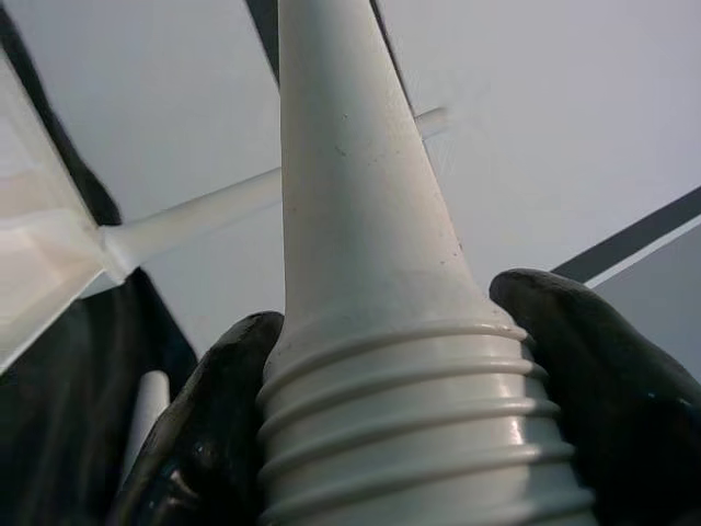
**Question:** Would the surface at <271, 505> be more than 5 in from the camera in this shot?
**Answer:** no

**Question:** Checking: how far is the surface at <439, 261> from the surface at <340, 147>? (Unit: inches)
**Answer:** 1.1 in

**Question:** Looking at this photo, what's the depth of the surface at <622, 82>? (Unit: inches)
**Answer:** 32.1 in

**Question:** From the camera, how far is the surface at <273, 505>? (Unit: inches)
**Answer:** 2.4 in

**Question:** what depth is the surface at <441, 47> at
(Unit: inches)
**Answer:** 26.7 in

**Question:** How far into the scene is the surface at <340, 147>, counting from the camera? (Unit: inches)
**Answer:** 3.1 in

**Question:** Depth estimate for the surface at <634, 358>, please. (Unit: inches)
**Answer:** 2.4 in

**Question:** Give me the range from the camera to the surface at <439, 261>. (Unit: inches)
**Answer:** 2.8 in

